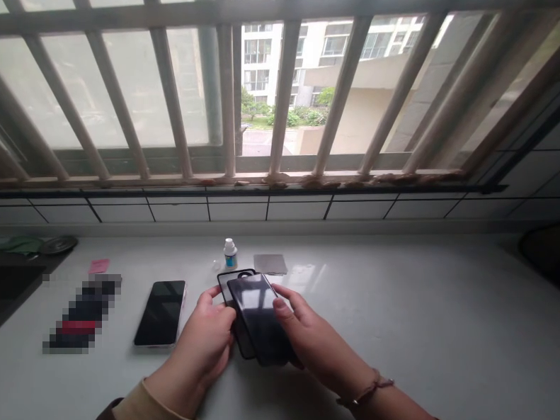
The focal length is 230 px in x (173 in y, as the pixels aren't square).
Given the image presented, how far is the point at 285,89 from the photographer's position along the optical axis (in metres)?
0.407

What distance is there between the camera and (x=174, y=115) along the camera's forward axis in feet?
1.284

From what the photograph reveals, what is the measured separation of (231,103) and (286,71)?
11.1 cm

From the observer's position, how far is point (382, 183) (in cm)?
59.0

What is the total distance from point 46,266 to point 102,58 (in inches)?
23.43

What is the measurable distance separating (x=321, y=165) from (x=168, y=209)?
0.396 m

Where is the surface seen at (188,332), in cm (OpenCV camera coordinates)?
(-12.4, 22.2, 29.0)

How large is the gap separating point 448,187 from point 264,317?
0.561 m

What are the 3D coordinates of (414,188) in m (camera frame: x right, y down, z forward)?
(0.299, -0.066, 0.619)

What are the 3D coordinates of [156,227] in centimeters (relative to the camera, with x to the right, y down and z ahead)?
(-33.5, 6.5, 56.4)

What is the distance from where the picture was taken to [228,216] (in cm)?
58.6

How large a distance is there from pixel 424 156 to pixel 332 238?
319mm

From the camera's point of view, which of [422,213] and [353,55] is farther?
[422,213]

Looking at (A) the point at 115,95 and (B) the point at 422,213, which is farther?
(B) the point at 422,213

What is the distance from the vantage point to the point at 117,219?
1.741 feet

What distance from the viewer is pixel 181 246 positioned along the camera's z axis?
554mm

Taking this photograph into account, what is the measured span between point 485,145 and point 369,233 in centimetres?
33.0

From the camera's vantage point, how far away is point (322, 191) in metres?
0.577

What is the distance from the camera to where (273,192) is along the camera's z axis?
1.801 feet

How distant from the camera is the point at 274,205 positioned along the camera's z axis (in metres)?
0.594
